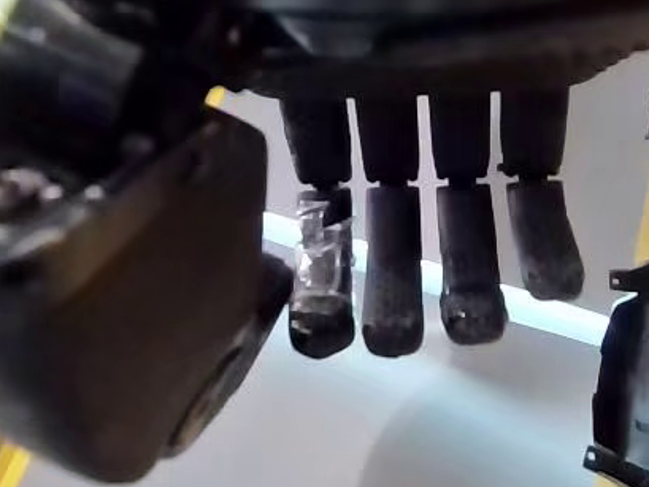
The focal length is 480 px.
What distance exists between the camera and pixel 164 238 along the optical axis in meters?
0.06

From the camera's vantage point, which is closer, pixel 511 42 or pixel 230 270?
pixel 511 42

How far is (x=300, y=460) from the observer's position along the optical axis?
2.392 ft

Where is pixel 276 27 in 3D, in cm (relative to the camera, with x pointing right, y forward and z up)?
(-0.6, 5.7, 2.6)

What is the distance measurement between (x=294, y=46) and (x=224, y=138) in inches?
0.64

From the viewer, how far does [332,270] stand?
12.5 cm

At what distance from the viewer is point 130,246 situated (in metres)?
0.06

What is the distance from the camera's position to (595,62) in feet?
0.21

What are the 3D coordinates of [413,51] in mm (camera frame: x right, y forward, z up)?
(11, 58, 24)

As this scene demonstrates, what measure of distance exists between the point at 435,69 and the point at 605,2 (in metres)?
0.02

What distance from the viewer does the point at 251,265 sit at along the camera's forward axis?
85 mm

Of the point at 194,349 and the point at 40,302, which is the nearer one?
the point at 40,302

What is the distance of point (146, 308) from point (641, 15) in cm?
7.0

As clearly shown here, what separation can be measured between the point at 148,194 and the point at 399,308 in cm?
9.4

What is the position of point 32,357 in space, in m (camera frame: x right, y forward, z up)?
(-0.031, 0.056, -0.012)

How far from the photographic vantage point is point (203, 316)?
0.252 ft

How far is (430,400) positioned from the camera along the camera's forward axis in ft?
2.39

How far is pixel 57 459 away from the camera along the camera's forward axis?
0.07 m

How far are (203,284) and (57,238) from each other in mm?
27
